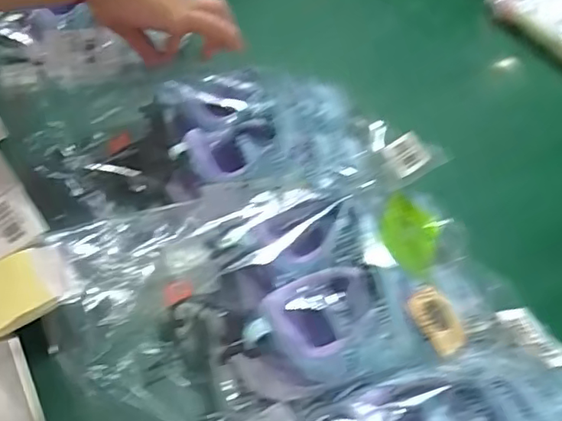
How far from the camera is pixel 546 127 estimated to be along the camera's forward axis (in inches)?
27.03

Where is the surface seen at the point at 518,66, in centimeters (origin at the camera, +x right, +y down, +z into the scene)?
(28.6, -17.8, 75.6)

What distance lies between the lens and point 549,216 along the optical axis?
607 mm

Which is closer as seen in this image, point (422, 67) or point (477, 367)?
point (477, 367)

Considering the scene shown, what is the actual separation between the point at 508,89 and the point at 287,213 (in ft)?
1.383

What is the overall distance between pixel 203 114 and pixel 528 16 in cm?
52.2

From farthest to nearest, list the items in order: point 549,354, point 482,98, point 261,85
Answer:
1. point 482,98
2. point 261,85
3. point 549,354

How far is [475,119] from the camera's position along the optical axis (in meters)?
0.679

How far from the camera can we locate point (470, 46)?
2.548 feet

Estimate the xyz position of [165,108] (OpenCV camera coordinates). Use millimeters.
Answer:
(-107, -92, 510)

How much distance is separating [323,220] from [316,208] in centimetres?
1.3

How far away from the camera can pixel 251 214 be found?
43.1 centimetres

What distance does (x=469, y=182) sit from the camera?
0.611 meters

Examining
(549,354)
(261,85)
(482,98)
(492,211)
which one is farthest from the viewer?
(482,98)

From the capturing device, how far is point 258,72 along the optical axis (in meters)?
0.528

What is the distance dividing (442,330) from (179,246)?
195 mm

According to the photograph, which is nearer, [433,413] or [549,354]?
[433,413]

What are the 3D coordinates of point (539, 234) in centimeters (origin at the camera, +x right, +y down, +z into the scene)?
(24.2, 2.3, 59.3)

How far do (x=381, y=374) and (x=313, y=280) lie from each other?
0.254ft

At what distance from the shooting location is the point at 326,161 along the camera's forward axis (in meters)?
0.497

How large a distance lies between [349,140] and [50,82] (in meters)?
0.315

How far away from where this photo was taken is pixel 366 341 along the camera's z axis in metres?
0.397

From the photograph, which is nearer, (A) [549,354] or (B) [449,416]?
(B) [449,416]
